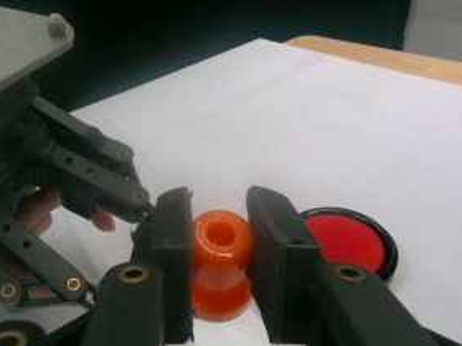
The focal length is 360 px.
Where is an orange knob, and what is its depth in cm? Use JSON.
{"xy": [223, 247], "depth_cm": 9.0}
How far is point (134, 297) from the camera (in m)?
0.06
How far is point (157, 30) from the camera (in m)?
0.65
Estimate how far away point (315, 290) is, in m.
0.07
